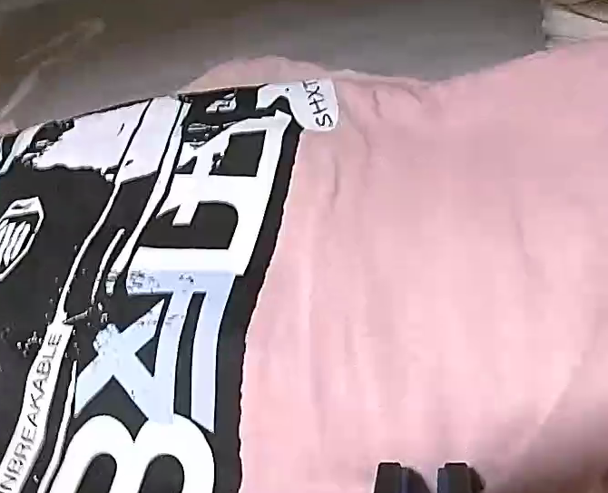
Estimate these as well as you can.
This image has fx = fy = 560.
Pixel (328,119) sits 18.5 centimetres from the camera.
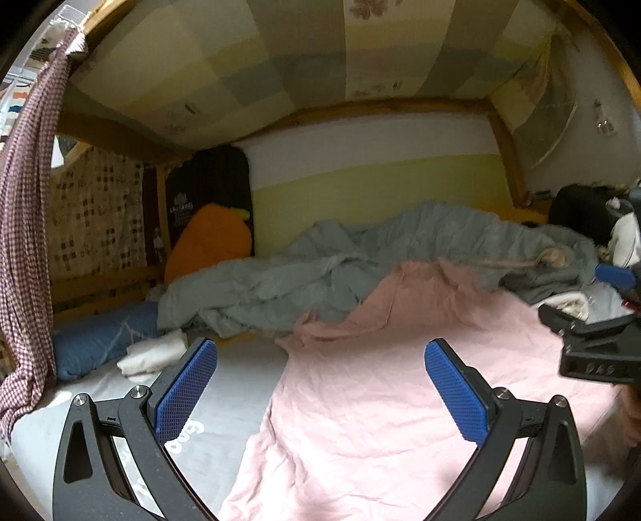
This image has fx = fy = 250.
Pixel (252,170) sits 116.4 centimetres from the camera.
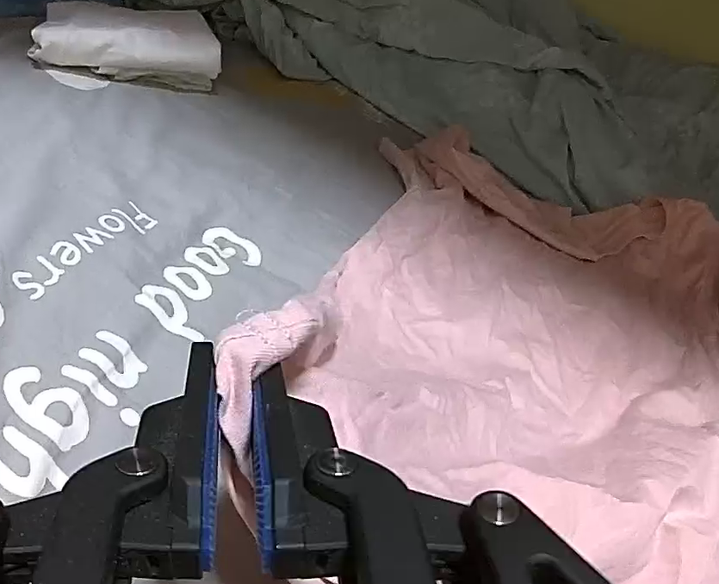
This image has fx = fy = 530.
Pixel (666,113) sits 78.0 centimetres from the camera.
